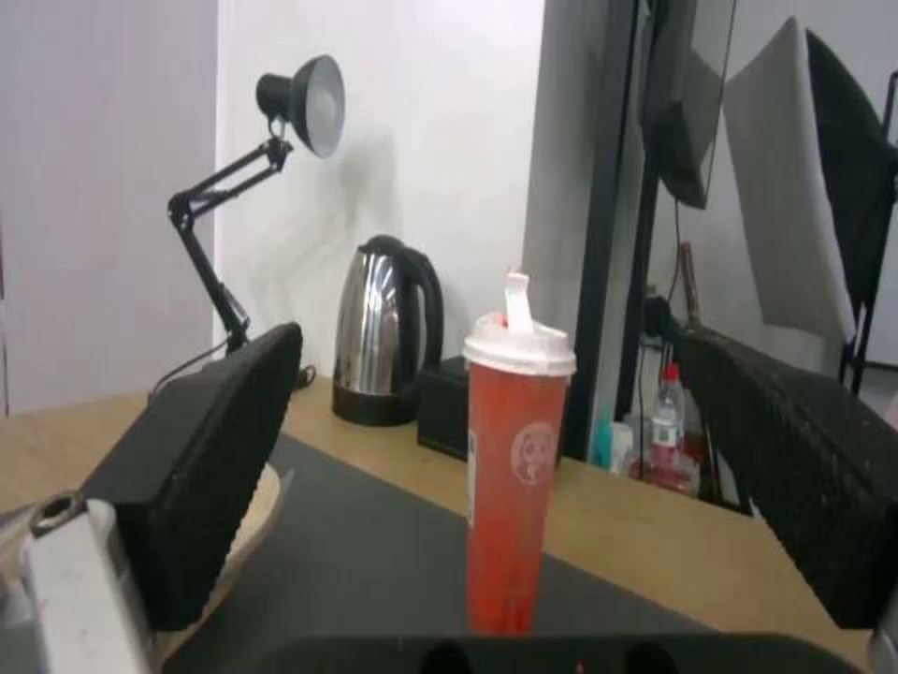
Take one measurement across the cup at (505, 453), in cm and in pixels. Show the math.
Physical size ≈ 6.8 cm
Opposite edges: (468, 453), (557, 453)
Apparent size = 557 − 468 = 89 px
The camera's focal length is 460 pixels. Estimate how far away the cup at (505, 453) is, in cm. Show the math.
Distance = focal length × physical size / apparent size = 460 × 6.8 / 89 = 35.1 cm
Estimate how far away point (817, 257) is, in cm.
119.2
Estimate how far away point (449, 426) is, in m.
0.690
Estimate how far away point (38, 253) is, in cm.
92.6
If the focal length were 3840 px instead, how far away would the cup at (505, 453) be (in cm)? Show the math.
Distance = focal length × physical size / apparent size = 3840 × 6.8 / 89 = 293.4 cm
